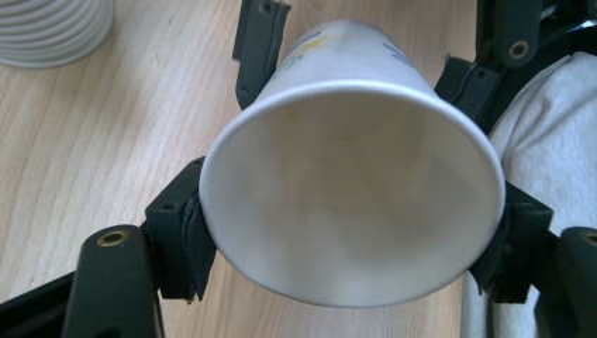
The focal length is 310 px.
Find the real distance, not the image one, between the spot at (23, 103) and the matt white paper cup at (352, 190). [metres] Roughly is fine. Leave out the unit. 0.16
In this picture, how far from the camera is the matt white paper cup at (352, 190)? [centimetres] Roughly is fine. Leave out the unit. 11
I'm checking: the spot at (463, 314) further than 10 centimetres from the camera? yes
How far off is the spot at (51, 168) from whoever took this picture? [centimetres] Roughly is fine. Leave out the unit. 15
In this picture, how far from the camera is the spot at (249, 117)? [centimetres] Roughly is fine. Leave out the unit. 6
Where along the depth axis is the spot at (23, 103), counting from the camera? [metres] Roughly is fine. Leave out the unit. 0.15
